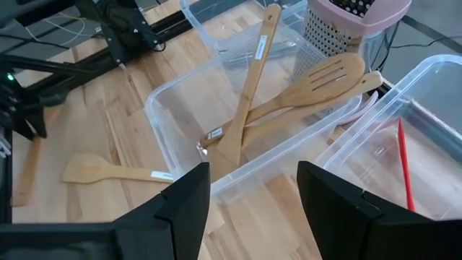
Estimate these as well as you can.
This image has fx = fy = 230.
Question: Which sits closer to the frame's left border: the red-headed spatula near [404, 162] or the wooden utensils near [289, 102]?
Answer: The wooden utensils

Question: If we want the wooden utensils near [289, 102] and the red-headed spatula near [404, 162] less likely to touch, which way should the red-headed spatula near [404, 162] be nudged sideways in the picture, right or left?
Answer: Right

